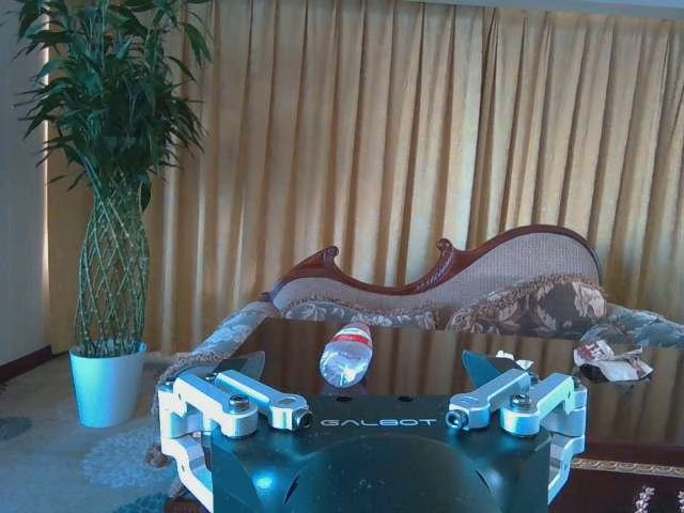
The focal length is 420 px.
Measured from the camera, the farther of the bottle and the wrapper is the wrapper.
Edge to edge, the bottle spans three inches.
